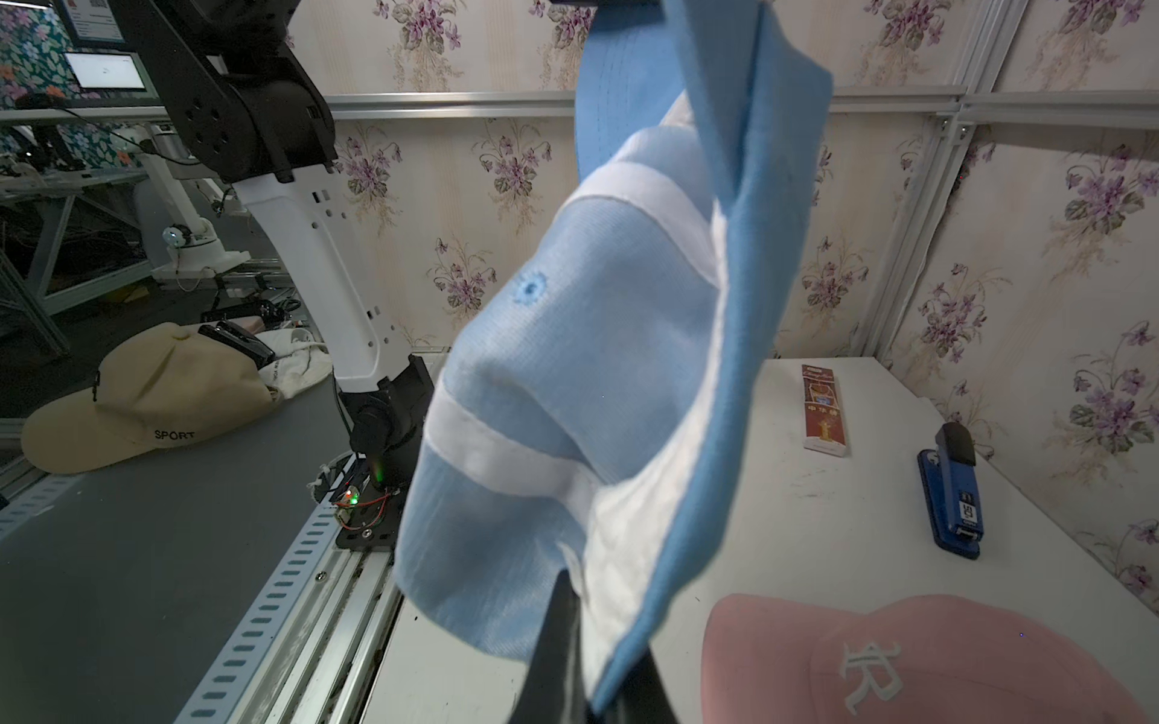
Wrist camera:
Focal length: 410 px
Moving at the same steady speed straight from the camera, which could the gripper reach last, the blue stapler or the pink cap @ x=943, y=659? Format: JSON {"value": "the blue stapler"}
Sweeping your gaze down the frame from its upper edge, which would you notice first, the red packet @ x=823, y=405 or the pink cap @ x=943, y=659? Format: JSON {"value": "the red packet"}
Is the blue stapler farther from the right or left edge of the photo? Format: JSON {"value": "left"}
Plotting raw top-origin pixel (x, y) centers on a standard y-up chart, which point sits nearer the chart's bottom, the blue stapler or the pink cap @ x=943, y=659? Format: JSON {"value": "the blue stapler"}
